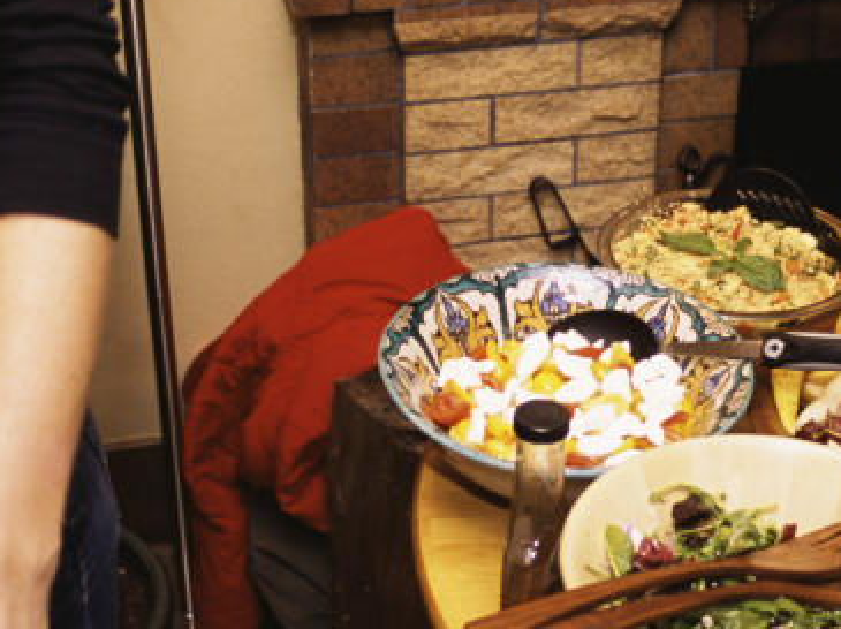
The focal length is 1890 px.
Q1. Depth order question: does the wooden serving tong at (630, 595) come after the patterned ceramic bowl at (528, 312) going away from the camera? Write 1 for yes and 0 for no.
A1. 0

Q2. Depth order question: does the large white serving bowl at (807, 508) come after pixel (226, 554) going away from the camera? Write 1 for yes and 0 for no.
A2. 0

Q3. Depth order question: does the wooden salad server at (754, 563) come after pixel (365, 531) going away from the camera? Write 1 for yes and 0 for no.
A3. 0

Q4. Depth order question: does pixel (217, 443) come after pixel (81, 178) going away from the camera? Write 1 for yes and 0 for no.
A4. 1

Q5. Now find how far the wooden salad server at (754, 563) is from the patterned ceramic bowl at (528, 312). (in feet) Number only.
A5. 1.4

